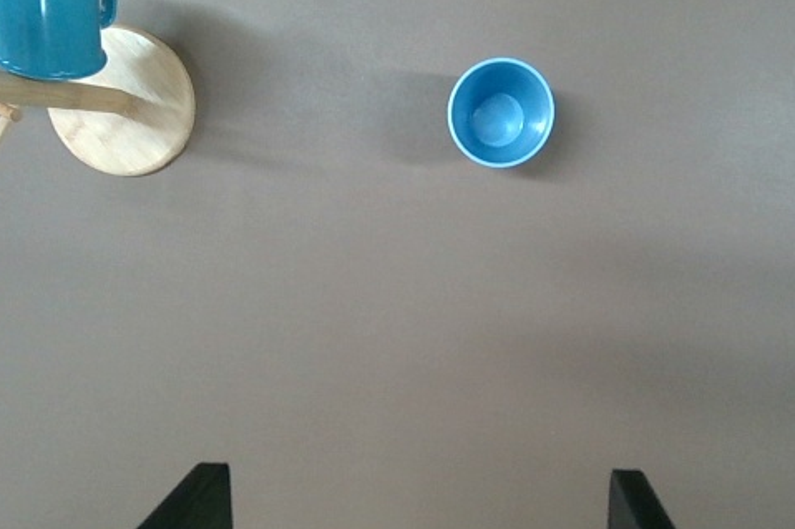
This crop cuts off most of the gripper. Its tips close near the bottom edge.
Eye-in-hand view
the cup at (48, 2) left or right of hand: left
the cup at (48, 2) approach-axis distance ahead of gripper (cm): 27.0
